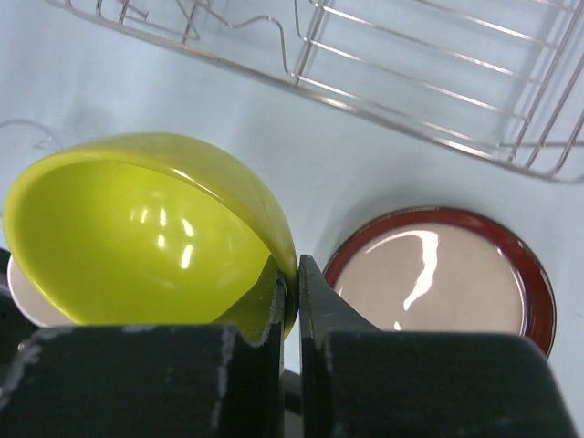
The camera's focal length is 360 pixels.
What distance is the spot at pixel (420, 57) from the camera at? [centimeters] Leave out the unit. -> 31.5
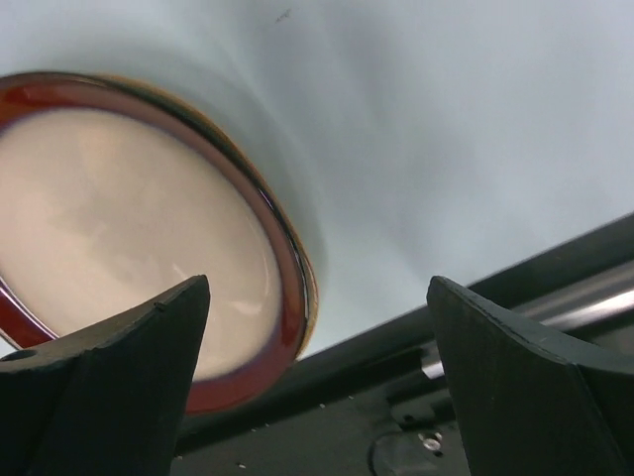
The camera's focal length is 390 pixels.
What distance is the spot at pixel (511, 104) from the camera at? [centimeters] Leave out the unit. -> 16.7
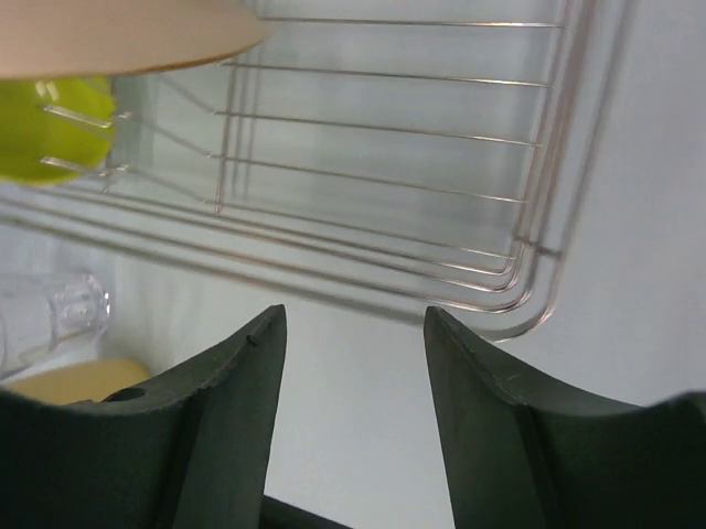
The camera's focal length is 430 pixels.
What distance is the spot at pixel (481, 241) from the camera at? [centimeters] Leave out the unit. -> 26.0
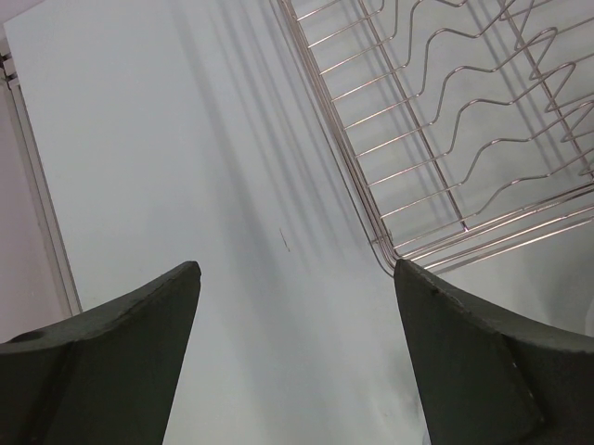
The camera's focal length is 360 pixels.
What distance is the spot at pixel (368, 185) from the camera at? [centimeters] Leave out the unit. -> 35.2
